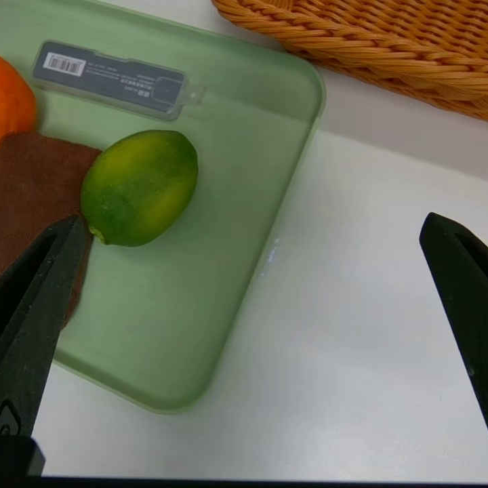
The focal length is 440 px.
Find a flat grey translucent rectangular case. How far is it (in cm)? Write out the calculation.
Pixel: (114, 80)
Endpoints: (110, 104), (121, 58)
Apparent size = √((121 - 110)² + (104 - 58)²) = 47 px
True size ≈ 3.7 cm
Distance = focal length × true size / apparent size = 440 × 3.7 / 47 = 34.6 cm
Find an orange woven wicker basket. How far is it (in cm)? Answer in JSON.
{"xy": [454, 61], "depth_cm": 22.5}
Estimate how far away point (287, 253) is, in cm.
30.8
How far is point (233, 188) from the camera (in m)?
0.321
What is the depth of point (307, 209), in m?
0.312
